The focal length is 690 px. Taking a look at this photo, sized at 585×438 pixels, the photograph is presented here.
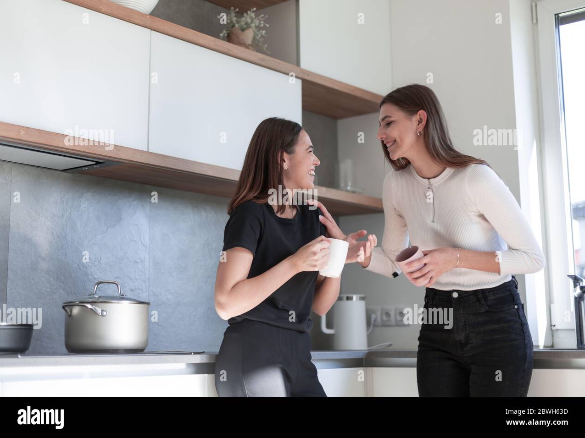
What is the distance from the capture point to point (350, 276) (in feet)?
9.99

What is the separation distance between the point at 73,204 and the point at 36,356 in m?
0.74

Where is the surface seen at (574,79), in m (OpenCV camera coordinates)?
(1.12, -0.55, 2.74)

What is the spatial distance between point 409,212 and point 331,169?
3.84ft

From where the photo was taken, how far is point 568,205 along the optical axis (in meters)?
2.69

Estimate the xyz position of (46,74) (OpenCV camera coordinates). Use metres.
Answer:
(-0.64, -0.38, 1.80)

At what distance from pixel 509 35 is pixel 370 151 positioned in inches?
29.3

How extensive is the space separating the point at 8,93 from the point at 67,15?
11.5 inches

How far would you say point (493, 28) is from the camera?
2740mm

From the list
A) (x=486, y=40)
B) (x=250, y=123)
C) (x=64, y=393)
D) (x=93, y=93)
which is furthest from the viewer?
(x=486, y=40)

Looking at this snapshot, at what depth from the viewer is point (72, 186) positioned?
2156 millimetres

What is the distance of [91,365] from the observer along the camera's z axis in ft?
5.20

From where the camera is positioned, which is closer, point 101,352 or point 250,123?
point 101,352

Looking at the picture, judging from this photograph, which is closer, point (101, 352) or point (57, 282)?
point (101, 352)

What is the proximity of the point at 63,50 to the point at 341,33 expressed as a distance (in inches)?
50.3

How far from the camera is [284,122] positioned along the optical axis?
1.77 m

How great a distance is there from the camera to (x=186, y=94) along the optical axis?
2135 millimetres

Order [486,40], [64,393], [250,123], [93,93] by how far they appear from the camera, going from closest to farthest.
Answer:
[64,393]
[93,93]
[250,123]
[486,40]

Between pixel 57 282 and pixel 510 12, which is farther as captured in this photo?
pixel 510 12

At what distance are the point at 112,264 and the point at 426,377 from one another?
1.05 meters

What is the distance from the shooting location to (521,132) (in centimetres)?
266

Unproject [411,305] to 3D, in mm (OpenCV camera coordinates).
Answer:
(489, 356, 2836)

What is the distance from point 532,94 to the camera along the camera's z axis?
2.78 meters
